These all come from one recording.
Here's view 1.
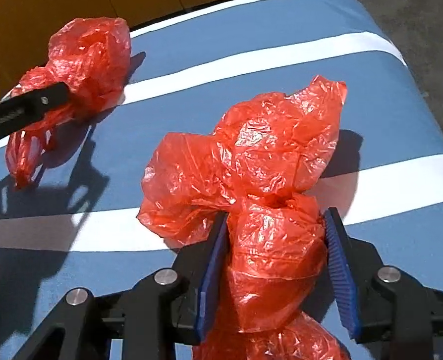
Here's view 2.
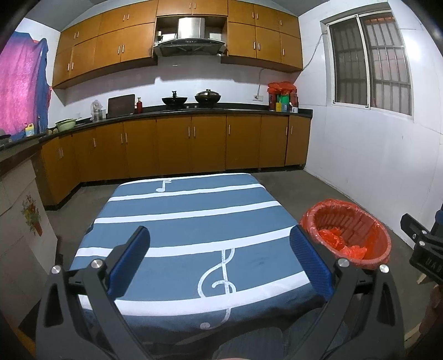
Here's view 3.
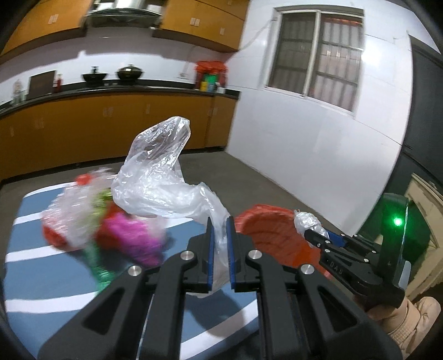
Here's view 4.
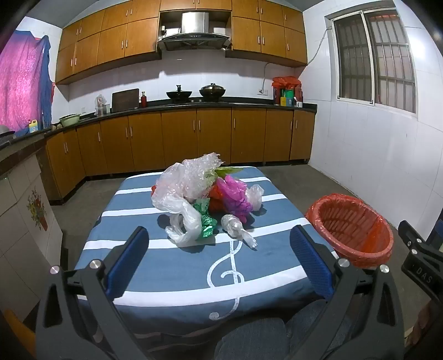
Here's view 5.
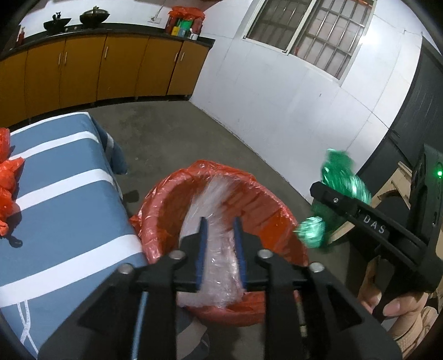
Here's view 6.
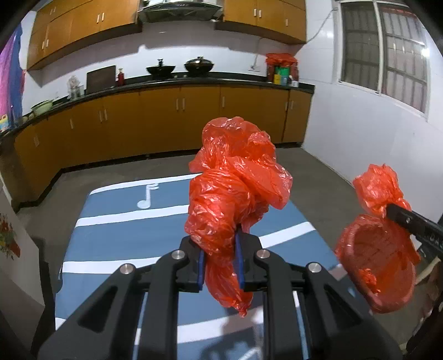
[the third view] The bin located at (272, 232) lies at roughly 0.525 m from the camera.
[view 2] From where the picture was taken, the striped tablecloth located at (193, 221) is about 0.417 m away.
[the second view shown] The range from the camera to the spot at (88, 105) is 1.743 m.
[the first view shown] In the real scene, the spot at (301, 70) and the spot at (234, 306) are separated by 0.173 m, point to point.
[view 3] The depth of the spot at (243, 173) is 1.899 m.
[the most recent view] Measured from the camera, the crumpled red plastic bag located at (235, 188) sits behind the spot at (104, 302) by 0.068 m.
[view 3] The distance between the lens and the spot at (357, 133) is 1.033 m.
